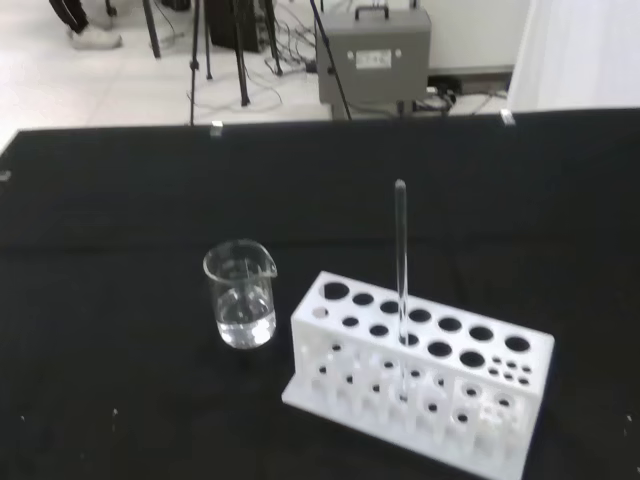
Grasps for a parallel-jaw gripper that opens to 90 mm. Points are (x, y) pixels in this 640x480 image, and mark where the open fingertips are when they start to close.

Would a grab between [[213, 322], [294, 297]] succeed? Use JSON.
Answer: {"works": false, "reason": "slips"}

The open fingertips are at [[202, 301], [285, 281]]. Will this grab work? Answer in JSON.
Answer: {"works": true}

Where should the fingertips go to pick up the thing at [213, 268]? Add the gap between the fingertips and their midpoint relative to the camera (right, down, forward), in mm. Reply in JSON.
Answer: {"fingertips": [[198, 288], [284, 273]], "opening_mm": 90, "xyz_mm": [-86, 42, 645]}

